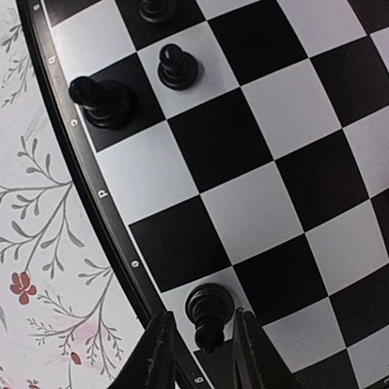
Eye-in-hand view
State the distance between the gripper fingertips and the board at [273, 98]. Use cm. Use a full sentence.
The board at [273, 98] is located 8.7 cm from the end effector's fingertips.

